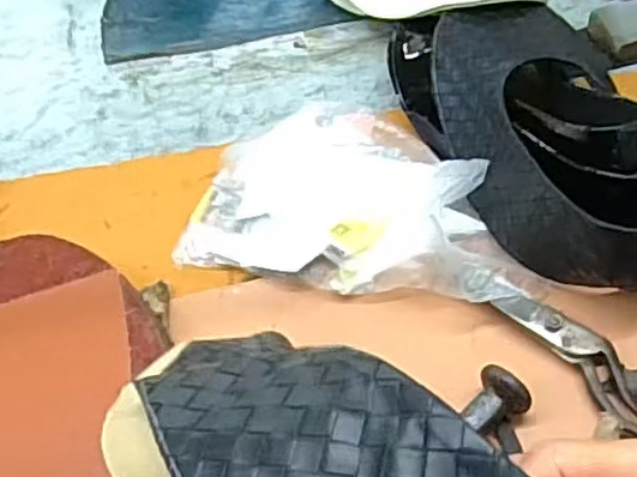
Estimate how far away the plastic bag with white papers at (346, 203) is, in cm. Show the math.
Edge pixels: (196, 207), (517, 269)
Physical size ~ 22.6 cm
Apparent size = sqrt((517 - 196)**2 + (269 - 207)**2) = 327 px
Focal length ~ 740 px
Distance from the camera = focal length * physical size / apparent size = 740 * 22.6 / 327 = 51.1 cm
